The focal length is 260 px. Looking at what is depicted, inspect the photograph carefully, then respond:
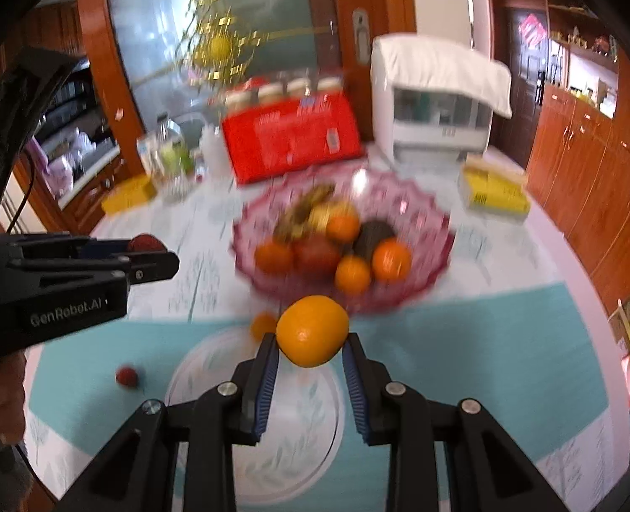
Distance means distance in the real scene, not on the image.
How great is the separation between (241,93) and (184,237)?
318mm

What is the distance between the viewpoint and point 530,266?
0.305 m

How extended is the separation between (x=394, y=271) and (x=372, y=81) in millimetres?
455

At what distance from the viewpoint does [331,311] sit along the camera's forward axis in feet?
0.368

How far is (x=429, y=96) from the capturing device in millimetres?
394

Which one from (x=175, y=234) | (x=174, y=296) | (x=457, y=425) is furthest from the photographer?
(x=175, y=234)

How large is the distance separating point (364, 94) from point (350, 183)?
0.335 meters

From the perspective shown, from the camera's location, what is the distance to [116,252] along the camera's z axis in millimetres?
135

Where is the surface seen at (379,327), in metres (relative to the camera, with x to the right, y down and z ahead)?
(0.074, 0.080, 0.278)

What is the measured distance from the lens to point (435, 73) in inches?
13.26

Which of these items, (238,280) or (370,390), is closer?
(370,390)

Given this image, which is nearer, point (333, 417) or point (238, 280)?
point (333, 417)

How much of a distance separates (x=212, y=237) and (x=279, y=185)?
0.149 m

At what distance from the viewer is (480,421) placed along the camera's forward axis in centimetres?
5.4

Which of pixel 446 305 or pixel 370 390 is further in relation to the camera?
pixel 446 305

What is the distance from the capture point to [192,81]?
0.526 metres

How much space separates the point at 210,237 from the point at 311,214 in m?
0.191

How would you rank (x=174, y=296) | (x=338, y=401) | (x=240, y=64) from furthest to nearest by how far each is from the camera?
(x=240, y=64), (x=174, y=296), (x=338, y=401)

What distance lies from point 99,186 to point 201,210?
1.358m

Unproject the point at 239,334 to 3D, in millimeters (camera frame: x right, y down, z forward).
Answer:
(-91, 93, 287)

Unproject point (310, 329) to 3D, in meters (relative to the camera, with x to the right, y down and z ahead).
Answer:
(-0.002, 0.031, 0.105)

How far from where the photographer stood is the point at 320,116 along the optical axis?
1.583ft

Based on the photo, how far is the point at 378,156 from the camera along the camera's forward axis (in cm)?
57.2
